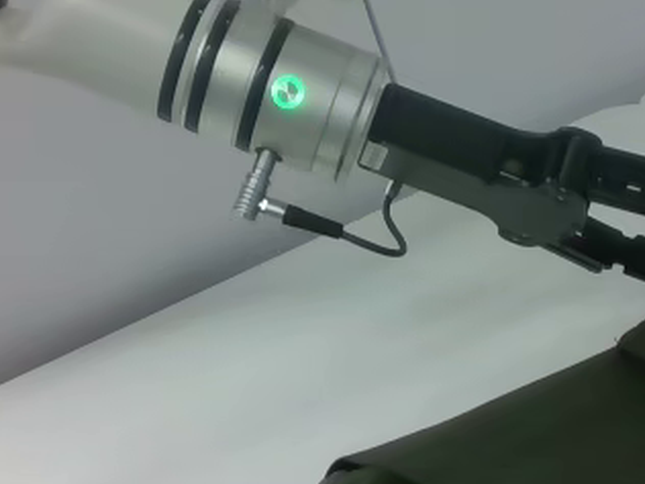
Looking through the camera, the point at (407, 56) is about 945 mm away.
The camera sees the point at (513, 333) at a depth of 674 mm.
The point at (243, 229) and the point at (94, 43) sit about 391 mm from each other.
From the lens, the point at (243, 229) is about 943 mm away.
